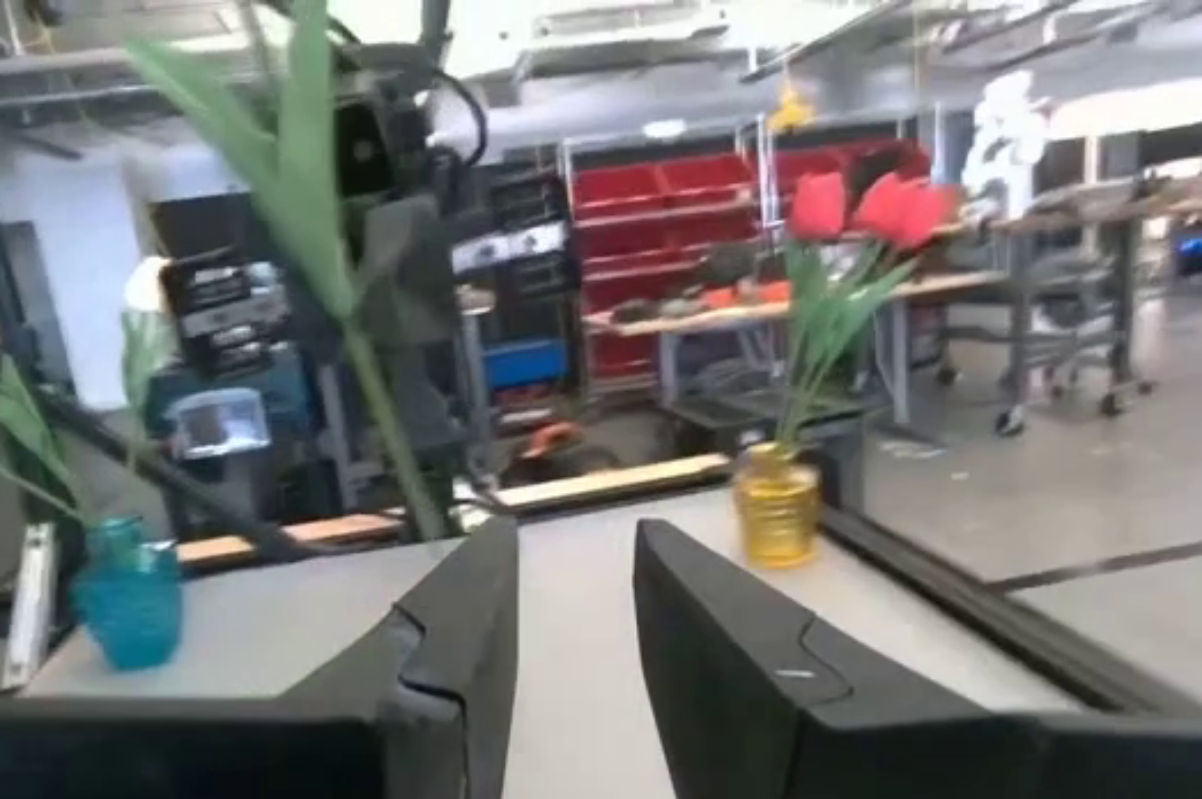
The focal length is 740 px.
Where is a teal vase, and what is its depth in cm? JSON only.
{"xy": [129, 588], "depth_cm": 59.9}
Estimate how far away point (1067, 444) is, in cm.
319.6
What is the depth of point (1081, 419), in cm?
350.1
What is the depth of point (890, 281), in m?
0.594
